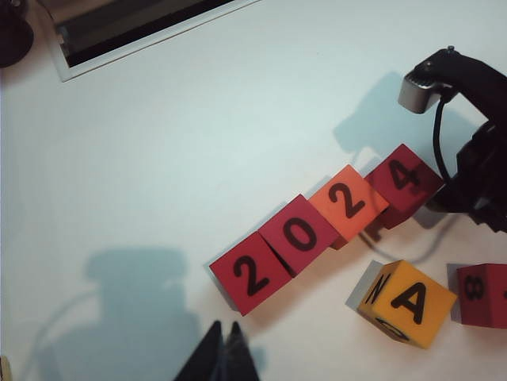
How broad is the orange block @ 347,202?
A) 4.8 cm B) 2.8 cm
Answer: A
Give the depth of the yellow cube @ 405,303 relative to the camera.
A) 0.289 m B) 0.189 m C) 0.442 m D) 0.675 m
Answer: A
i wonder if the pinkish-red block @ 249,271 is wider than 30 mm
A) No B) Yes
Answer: B
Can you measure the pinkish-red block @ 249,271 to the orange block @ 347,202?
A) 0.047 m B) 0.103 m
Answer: B
